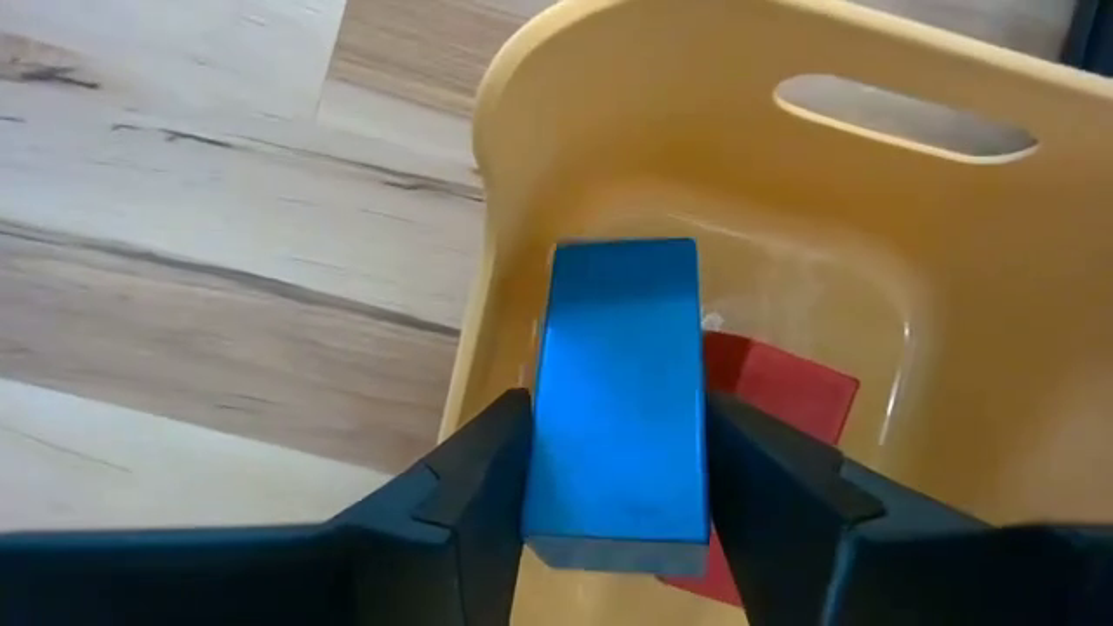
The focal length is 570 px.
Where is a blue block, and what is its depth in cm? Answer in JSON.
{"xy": [618, 409], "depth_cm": 9.2}
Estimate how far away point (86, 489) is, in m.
0.15
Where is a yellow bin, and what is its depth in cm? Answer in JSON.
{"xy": [835, 228], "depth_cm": 15.3}
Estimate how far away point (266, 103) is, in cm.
15.0
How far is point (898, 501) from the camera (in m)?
0.06
